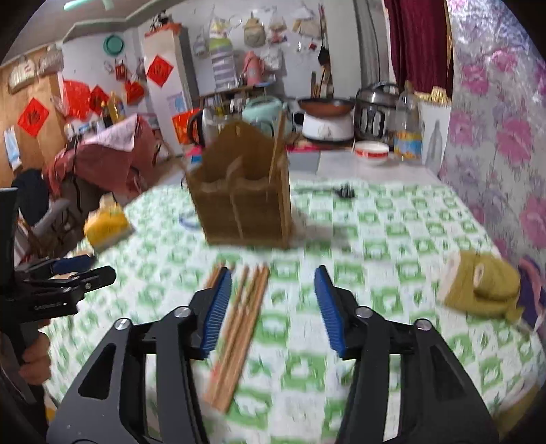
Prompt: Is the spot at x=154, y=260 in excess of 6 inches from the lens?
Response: Yes

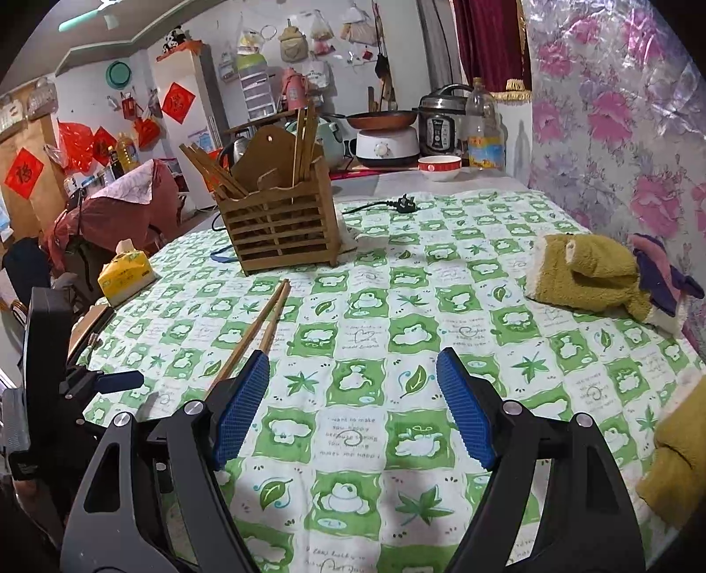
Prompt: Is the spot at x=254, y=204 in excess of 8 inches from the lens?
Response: Yes

